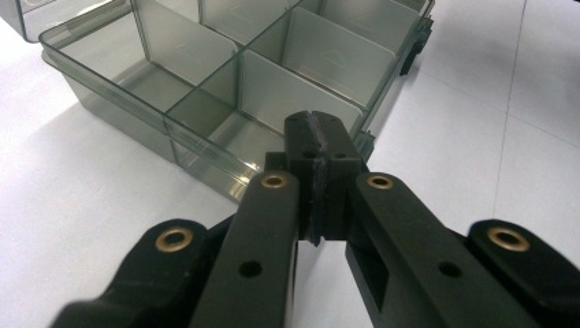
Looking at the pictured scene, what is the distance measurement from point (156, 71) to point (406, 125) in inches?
6.05

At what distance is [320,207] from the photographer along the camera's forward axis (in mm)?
82

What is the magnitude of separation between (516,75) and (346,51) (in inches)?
6.69

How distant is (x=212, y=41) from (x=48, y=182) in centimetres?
9.6

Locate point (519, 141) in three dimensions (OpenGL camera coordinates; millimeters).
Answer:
(152, 15, -195)

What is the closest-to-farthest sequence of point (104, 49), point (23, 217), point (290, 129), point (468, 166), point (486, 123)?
point (290, 129), point (23, 217), point (104, 49), point (468, 166), point (486, 123)

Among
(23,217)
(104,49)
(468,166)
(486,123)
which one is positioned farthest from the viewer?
(486,123)

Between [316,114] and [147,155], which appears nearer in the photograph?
[316,114]

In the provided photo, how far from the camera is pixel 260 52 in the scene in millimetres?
152

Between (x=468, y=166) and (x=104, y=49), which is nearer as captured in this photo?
(x=104, y=49)

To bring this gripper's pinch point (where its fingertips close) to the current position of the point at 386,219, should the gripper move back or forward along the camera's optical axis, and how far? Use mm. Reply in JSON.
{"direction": "back", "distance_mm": 48}

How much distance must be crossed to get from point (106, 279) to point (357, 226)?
0.100 m

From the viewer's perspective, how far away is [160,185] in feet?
0.450

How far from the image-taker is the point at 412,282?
0.156ft

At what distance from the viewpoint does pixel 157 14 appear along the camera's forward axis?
142mm

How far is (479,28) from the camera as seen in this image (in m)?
0.270

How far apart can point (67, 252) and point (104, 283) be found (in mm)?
20

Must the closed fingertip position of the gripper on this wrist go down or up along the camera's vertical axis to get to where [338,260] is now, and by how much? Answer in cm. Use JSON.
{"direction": "down", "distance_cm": 4.7}

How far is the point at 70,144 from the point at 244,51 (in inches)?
3.72

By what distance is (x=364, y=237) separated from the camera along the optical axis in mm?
70

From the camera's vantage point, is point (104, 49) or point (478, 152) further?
point (478, 152)

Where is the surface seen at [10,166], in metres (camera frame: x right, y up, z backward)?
(-0.124, -0.001, -0.131)

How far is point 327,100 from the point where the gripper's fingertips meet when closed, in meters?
0.032

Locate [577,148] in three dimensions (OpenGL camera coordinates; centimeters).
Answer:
(19.6, 1.1, -20.1)

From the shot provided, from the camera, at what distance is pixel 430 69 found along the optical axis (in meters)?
0.222

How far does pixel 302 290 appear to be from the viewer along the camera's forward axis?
12.2 centimetres

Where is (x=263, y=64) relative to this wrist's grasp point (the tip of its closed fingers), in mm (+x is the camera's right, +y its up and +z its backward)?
(-17, 39, -23)
